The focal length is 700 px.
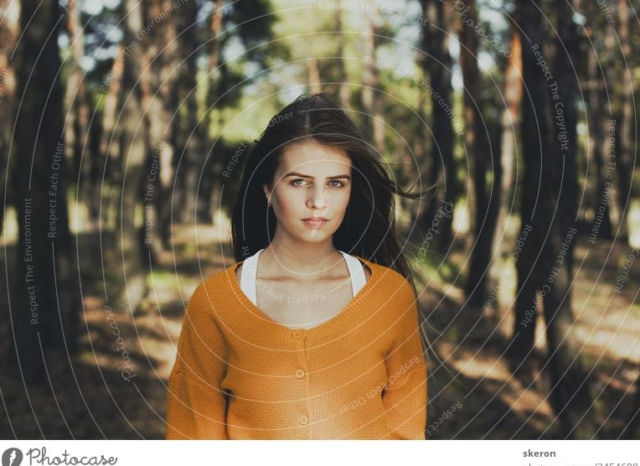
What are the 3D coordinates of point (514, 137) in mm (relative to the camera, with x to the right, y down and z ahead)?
(2638, -1288, 9555)

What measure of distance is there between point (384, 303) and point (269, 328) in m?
0.49

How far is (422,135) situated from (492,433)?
11565 millimetres

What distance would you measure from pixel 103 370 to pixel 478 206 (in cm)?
491

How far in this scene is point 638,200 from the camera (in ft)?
66.7

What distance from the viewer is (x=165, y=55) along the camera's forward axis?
12.0 m

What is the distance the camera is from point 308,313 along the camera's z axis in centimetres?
304

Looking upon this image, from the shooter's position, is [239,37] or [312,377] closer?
[312,377]

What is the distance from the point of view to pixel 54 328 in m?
6.78

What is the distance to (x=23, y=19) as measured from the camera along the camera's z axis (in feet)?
21.6

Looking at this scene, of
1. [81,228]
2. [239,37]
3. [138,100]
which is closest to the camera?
[138,100]

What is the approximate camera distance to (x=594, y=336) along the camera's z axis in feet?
27.3

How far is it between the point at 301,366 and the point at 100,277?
8.51 meters

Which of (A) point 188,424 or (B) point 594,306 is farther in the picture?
(B) point 594,306

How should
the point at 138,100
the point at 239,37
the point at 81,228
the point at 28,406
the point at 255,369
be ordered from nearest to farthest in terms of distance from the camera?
the point at 255,369 → the point at 28,406 → the point at 138,100 → the point at 239,37 → the point at 81,228

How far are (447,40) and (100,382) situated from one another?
629 cm

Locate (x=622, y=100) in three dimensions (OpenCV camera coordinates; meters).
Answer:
(6.35, -2.79, 14.81)

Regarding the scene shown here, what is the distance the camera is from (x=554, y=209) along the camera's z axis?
5443 mm

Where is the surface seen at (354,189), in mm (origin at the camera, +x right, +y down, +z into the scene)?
(157, -194, 3175)

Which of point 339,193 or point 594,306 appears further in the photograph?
point 594,306

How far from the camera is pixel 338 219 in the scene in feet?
10.0

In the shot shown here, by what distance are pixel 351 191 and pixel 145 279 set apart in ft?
21.0

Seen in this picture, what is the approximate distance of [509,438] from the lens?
6.18m
